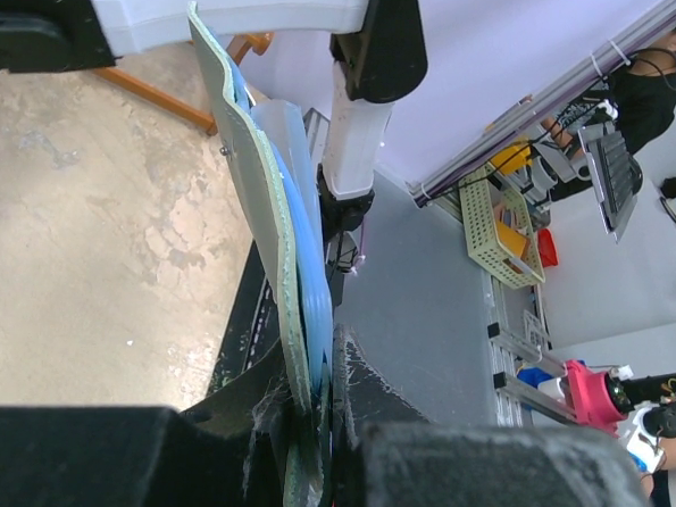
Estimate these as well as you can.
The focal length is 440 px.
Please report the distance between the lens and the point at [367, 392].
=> Roughly 86 mm
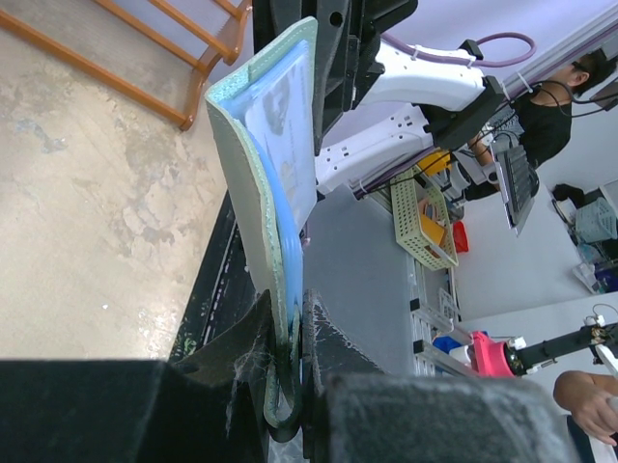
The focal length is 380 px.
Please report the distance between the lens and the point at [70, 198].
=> Roughly 481 mm
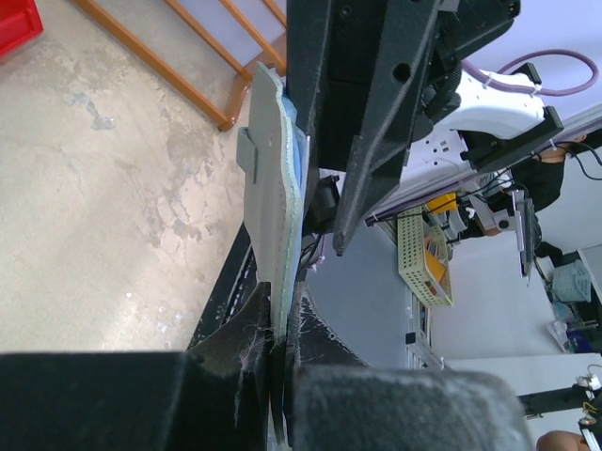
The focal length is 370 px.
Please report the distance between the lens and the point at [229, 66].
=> Roughly 749 mm
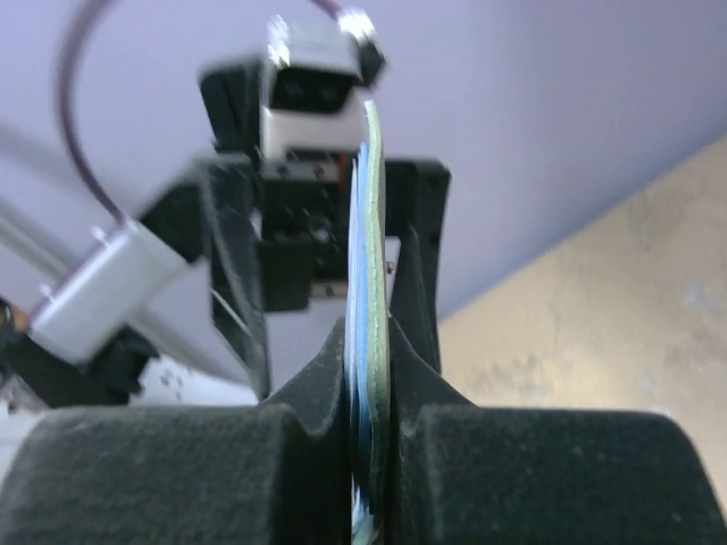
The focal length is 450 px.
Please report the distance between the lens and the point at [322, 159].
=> Roughly 242 mm
